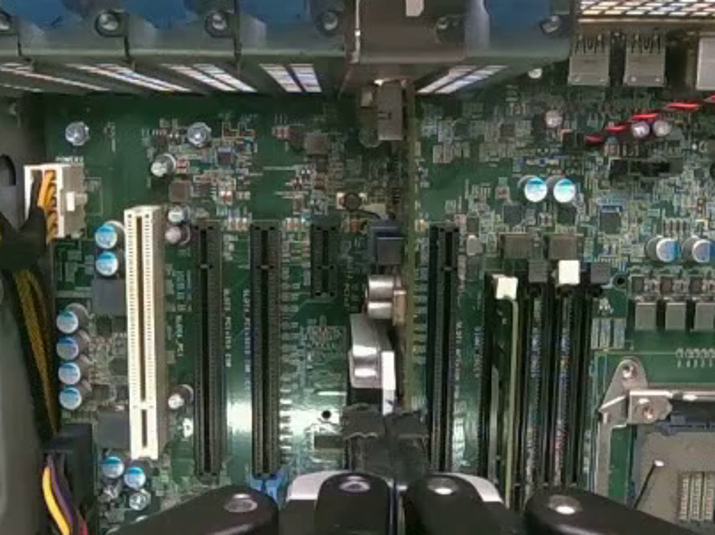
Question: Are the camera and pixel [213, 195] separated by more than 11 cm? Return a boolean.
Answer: True

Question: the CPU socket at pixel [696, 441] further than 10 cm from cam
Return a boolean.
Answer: True

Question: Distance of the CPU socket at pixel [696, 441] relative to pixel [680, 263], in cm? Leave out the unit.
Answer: 6.5

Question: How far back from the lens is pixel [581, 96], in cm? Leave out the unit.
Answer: 23.5

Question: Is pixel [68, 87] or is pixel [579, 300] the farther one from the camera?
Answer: pixel [579, 300]

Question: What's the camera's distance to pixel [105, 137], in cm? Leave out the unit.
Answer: 23.5

